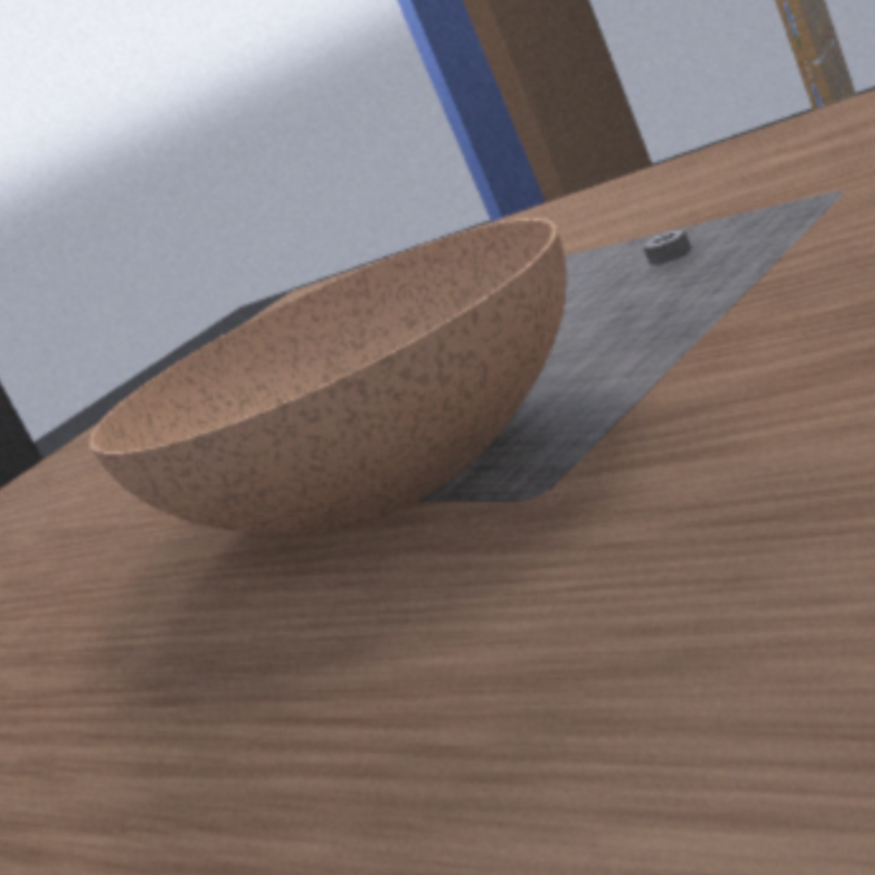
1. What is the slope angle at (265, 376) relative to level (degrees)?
61°
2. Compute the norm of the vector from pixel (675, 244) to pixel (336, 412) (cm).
27 centimeters
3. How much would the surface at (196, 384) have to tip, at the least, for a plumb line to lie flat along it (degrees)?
14°
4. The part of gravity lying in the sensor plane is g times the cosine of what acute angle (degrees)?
18°
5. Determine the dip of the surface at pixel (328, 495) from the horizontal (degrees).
47°
